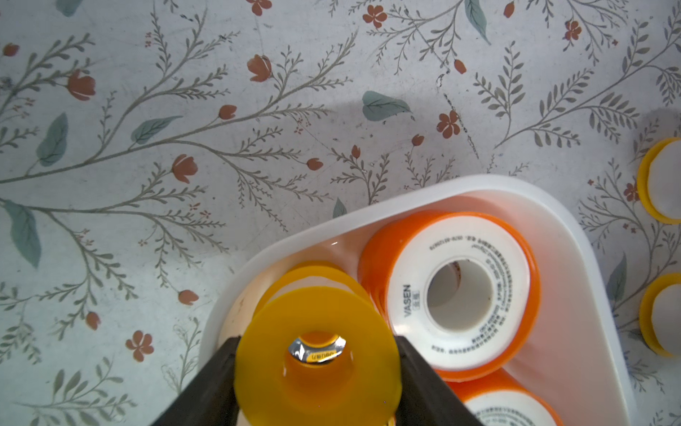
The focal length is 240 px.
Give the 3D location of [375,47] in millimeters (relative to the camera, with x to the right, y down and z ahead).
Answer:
(22, -99, 156)

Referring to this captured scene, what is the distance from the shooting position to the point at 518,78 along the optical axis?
0.560 ft

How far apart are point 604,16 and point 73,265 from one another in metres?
0.378

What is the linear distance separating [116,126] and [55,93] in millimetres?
40

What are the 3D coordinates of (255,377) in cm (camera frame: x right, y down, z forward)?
(-2.8, 5.0, 7.6)

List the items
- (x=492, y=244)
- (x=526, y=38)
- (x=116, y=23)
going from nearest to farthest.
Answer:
(x=492, y=244), (x=116, y=23), (x=526, y=38)

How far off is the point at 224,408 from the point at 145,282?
0.346 ft

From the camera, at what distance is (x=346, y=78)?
0.154 m

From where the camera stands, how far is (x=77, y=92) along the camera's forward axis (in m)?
0.132

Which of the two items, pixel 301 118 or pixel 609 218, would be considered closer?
pixel 301 118

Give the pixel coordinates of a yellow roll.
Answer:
(316, 395)

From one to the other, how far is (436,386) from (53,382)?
216 millimetres

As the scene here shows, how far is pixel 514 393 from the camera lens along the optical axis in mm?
115

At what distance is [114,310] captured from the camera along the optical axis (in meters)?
0.137

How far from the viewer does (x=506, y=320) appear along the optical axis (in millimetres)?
114

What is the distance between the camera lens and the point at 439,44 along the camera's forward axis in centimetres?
16.3

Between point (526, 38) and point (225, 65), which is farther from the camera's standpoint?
point (526, 38)

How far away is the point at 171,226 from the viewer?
5.53 inches
